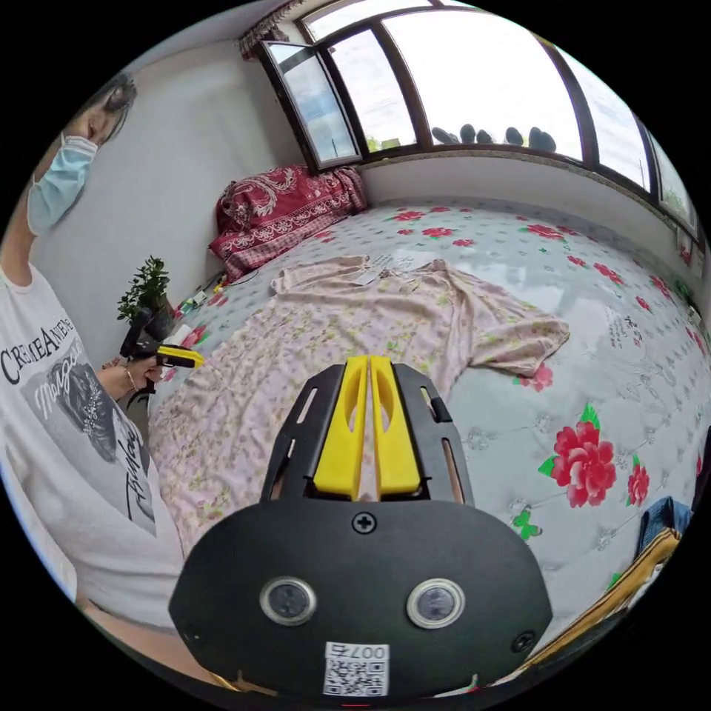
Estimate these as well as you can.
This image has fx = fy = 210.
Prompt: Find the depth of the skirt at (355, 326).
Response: 47.0 centimeters

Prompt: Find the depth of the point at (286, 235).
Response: 111.4 centimeters

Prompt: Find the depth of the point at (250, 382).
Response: 44.8 centimeters

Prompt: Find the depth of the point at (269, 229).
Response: 104.3 centimeters

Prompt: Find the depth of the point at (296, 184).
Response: 103.1 centimeters

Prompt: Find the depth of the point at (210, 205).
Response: 104.2 centimeters

